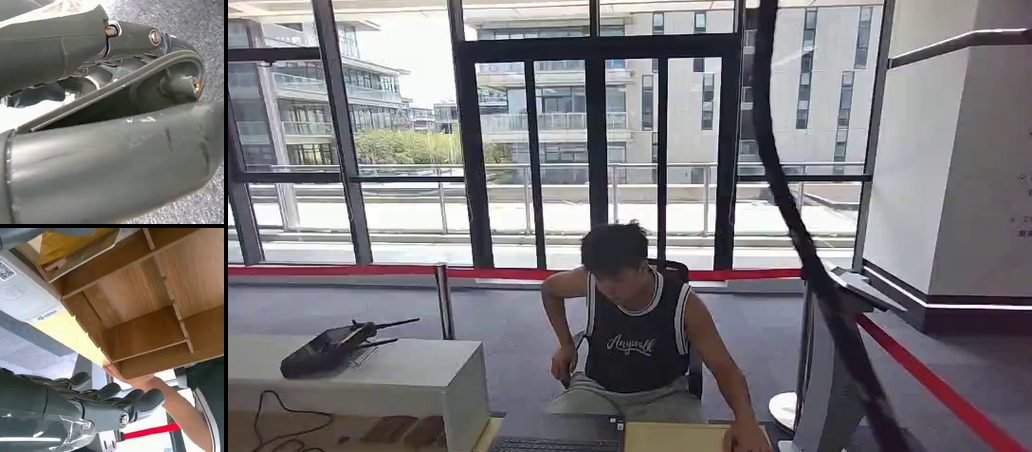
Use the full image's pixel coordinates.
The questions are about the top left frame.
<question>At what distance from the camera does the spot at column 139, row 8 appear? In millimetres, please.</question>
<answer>1073 mm</answer>
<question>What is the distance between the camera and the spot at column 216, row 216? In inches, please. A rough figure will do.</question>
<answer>22 in</answer>
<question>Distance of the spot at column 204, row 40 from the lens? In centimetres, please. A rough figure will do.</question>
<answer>76 cm</answer>
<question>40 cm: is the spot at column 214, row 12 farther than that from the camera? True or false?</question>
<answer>true</answer>
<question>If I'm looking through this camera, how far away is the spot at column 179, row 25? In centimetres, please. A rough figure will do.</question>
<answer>86 cm</answer>
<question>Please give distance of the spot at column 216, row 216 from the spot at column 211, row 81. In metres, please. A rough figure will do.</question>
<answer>0.38 m</answer>
